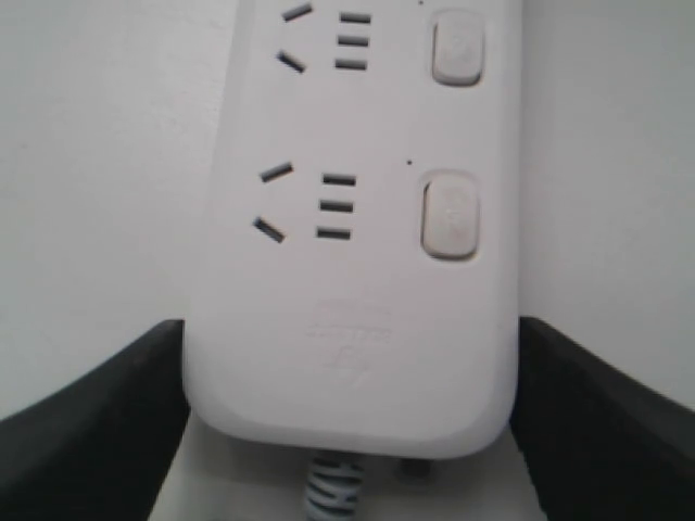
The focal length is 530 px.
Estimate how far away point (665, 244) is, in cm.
14.6
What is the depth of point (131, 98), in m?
0.16
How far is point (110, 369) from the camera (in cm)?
9.1
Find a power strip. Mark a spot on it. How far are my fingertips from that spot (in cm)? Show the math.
Where the fingertips would meet: at (352, 378), depth ≈ 12.0 cm
Power strip: at (353, 319), depth ≈ 10.9 cm
Ahead = object depth - fingertip depth = 10.9 - 12.0 = -1.1 cm
Right of the fingertips ≈ 0.0 cm
Down from the fingertips ≈ -1.5 cm
Straight-line distance = sqrt(ahead^2 + right^2 + down^2) = sqrt((-1.1)^2 + 0.0^2 + (-1.5)^2) = 1.9 cm
